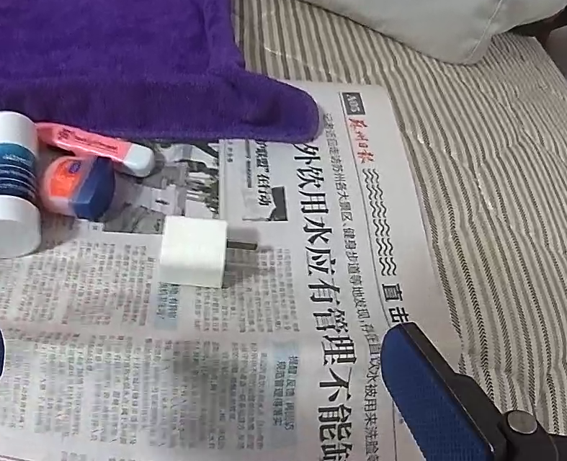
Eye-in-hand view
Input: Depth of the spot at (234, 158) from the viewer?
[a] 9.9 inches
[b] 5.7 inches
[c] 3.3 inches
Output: [a] 9.9 inches
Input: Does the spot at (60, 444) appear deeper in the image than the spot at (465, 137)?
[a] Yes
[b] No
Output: [b] No
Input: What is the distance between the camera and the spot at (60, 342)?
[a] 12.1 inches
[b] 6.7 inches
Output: [b] 6.7 inches
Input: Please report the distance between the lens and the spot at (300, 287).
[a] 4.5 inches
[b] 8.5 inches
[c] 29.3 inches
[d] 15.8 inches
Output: [b] 8.5 inches
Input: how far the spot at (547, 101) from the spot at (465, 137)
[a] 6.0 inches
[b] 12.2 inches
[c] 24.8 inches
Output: [a] 6.0 inches
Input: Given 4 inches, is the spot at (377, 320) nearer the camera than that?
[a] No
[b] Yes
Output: [a] No
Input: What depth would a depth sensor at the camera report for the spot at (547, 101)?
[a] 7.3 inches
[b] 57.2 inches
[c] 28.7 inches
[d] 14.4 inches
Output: [d] 14.4 inches
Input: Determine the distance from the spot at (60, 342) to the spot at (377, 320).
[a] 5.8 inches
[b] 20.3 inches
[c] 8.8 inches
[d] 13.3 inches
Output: [a] 5.8 inches
